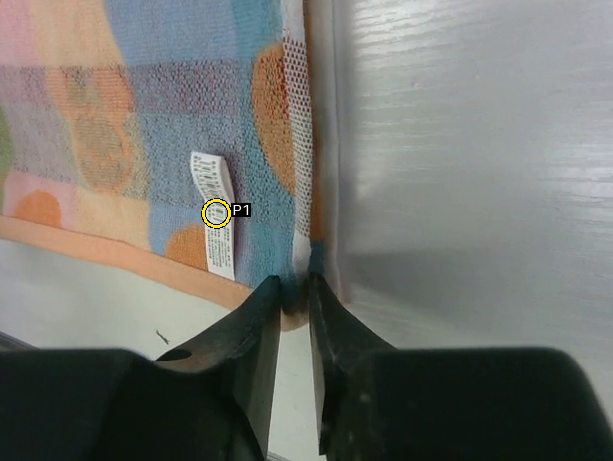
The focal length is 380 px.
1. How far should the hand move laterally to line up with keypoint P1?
Approximately 0.034 metres left.
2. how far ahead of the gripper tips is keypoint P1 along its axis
0.030 metres more.
